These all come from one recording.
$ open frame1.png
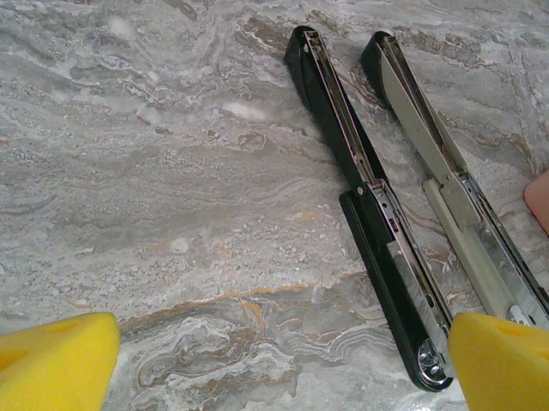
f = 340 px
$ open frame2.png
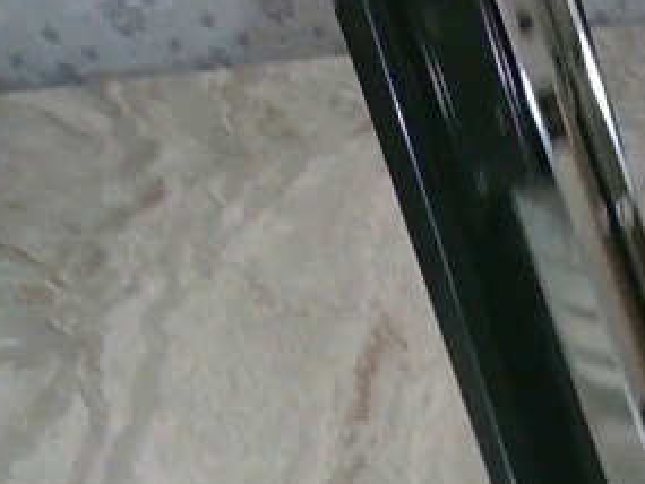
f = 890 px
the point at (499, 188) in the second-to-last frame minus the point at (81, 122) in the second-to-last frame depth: 9.9cm.
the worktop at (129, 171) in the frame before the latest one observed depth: 21.9cm.
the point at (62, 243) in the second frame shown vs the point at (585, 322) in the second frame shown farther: The point at (62, 243) in the second frame shown.
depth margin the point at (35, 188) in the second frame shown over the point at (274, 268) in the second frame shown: 7.5cm.
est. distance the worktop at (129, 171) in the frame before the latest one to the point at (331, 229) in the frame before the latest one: 14.5cm.
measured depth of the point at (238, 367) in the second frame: 42.0cm.
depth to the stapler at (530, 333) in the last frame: 14.6cm.
